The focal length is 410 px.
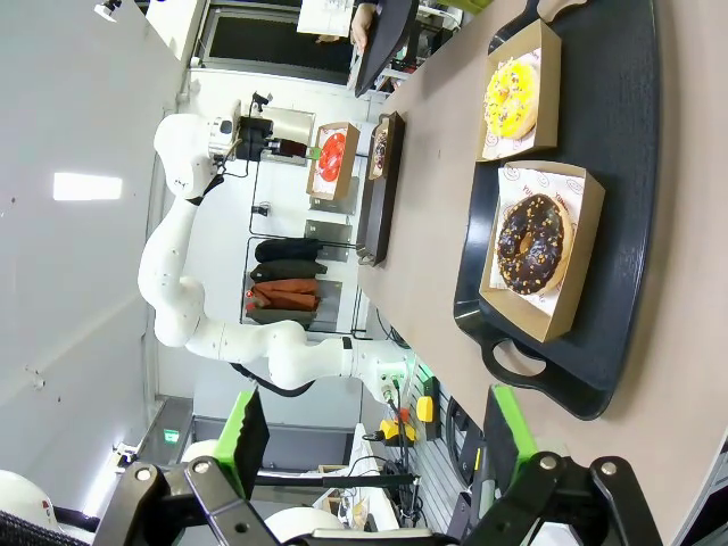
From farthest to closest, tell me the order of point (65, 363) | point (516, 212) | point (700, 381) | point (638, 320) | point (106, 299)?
point (106, 299)
point (65, 363)
point (516, 212)
point (638, 320)
point (700, 381)

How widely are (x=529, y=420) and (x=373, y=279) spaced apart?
0.747 meters

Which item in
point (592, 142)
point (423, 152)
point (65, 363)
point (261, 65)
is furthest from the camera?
point (261, 65)

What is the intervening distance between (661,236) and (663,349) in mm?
80

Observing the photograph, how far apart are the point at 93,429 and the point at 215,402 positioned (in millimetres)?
1797

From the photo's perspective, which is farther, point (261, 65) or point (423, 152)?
point (261, 65)

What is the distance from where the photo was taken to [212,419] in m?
4.339

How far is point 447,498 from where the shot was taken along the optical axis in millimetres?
804

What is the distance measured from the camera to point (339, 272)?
4.444 meters

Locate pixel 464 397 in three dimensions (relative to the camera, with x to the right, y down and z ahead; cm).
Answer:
(13.0, 15.1, 51.7)

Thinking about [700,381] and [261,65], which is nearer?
[700,381]

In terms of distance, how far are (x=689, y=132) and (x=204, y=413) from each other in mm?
4868

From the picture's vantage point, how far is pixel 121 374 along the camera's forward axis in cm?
316.8

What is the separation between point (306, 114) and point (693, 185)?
14.082 feet

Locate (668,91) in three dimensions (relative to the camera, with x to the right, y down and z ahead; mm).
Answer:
(227, -143, 225)

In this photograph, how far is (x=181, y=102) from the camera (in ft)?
12.437

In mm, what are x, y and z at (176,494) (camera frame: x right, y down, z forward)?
(-49, 55, 91)

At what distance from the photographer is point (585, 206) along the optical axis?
0.957 ft

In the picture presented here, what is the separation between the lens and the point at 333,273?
4434mm

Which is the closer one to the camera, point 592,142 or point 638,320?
point 638,320

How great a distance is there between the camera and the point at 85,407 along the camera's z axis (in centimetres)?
248.0

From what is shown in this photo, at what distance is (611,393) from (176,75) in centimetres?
446.6

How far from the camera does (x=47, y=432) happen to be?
1.908 meters
